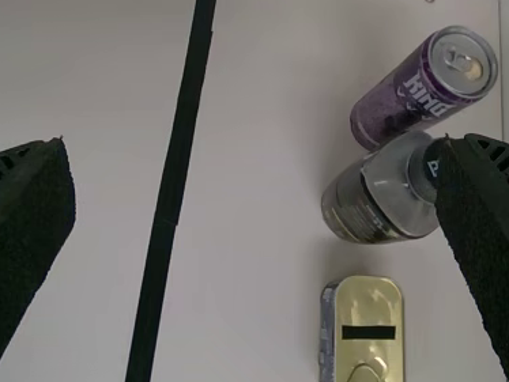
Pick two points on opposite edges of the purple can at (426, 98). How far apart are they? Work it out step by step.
Real size ~ 5.1 cm
Edge pixels: (405, 59), (438, 120)
Size in pixels = sqrt((438 - 405)**2 + (120 - 59)**2) = 69 px
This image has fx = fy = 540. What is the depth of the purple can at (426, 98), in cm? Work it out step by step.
Distance = focal length * real size / size in pixels = 540 * 5.1 / 69 = 39.9 cm
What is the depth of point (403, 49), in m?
0.540
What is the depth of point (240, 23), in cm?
50.3
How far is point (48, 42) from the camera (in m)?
0.453
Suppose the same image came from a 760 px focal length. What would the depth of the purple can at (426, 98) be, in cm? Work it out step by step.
Distance = focal length * real size / size in pixels = 760 * 5.1 / 69 = 56.2 cm
